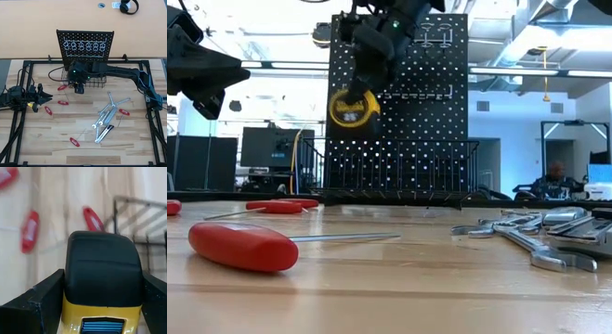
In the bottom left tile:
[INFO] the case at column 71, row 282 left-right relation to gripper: Left
